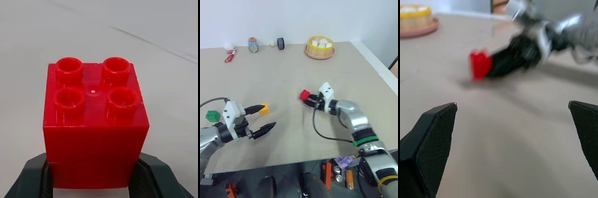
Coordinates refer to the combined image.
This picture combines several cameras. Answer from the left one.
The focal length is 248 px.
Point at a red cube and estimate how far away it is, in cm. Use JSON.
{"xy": [94, 132], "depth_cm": 7.3}
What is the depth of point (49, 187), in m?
0.08
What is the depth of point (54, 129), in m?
0.07
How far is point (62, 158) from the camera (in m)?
0.08
